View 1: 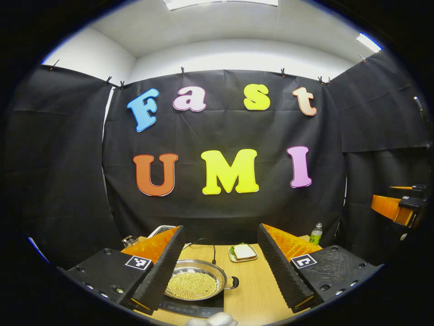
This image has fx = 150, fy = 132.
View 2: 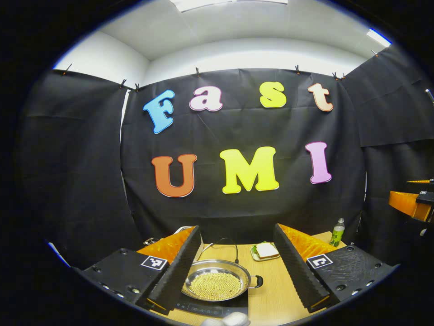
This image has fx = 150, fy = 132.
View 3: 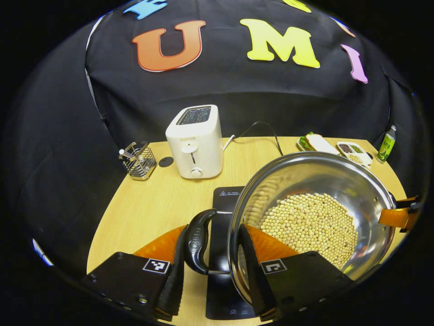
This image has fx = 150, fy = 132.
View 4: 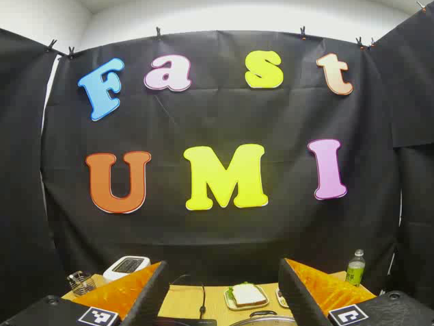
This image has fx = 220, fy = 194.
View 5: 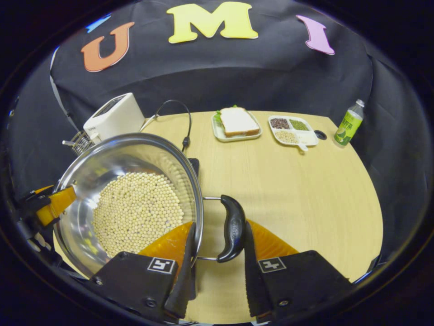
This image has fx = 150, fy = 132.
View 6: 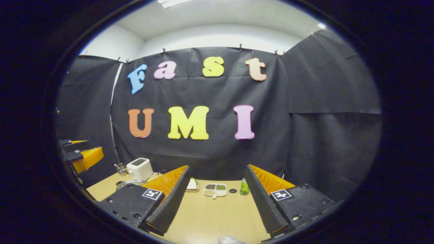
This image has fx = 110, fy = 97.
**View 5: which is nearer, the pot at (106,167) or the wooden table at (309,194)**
Of the pot at (106,167) and the wooden table at (309,194), the shallower in depth is the pot.

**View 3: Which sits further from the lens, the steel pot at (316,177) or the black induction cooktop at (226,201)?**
Between the black induction cooktop at (226,201) and the steel pot at (316,177), the object deeper in the scene is the black induction cooktop.

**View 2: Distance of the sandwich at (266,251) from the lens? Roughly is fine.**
The distance from the camera to the sandwich at (266,251) is 57 centimetres.

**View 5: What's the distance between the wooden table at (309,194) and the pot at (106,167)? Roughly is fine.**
The actual distance between the wooden table at (309,194) and the pot at (106,167) is close to 45 centimetres.

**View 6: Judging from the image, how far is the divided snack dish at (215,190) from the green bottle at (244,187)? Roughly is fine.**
The segment joining the divided snack dish at (215,190) and the green bottle at (244,187) has a length of 21 centimetres.

